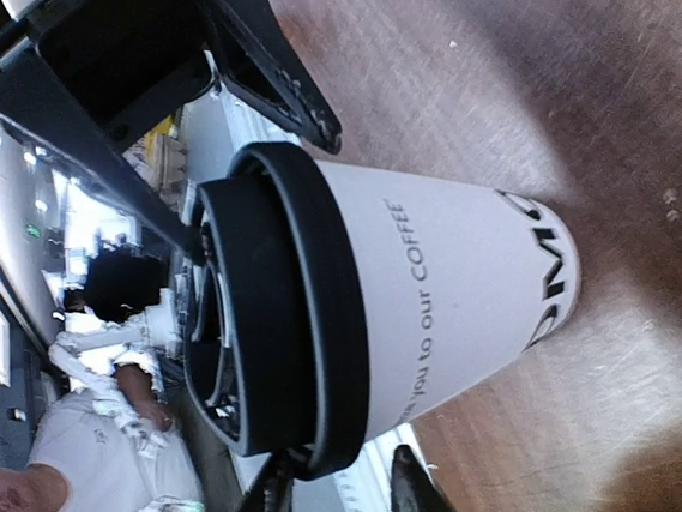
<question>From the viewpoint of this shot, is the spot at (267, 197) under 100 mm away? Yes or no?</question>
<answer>Yes.</answer>
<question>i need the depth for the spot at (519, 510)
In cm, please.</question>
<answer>15.6 cm.</answer>
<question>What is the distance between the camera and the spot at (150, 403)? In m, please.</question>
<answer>0.967 m.</answer>
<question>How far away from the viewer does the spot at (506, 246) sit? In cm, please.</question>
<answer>10.4 cm.</answer>
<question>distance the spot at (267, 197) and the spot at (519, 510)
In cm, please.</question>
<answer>18.4 cm.</answer>
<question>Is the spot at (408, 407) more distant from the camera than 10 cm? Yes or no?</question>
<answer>No.</answer>
